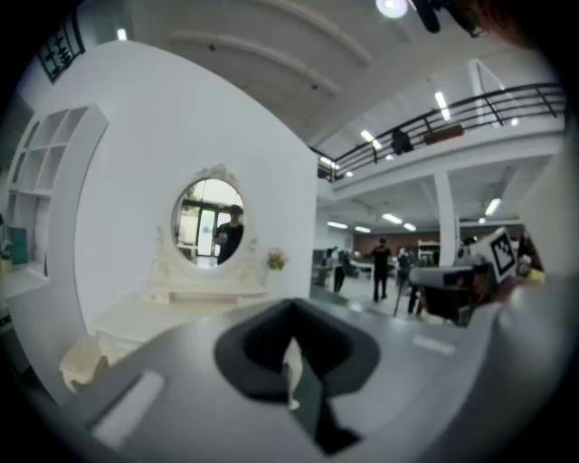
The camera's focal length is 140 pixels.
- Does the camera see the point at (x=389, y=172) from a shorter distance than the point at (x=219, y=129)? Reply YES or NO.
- NO
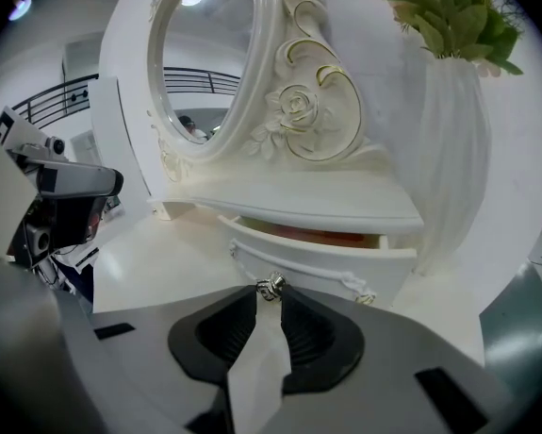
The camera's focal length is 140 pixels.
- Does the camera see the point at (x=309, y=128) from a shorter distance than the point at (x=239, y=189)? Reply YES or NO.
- YES
